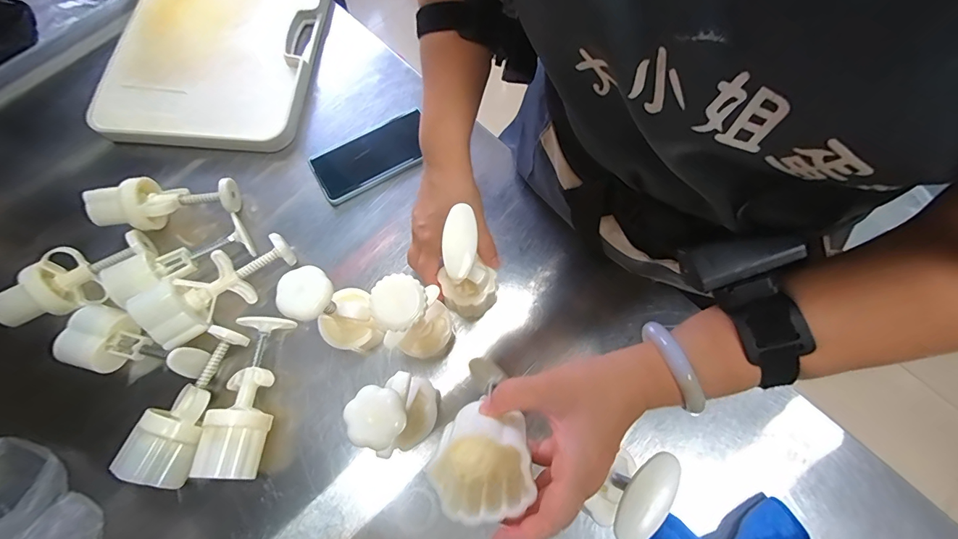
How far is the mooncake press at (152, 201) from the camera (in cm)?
48.7
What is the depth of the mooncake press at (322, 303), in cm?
38.6
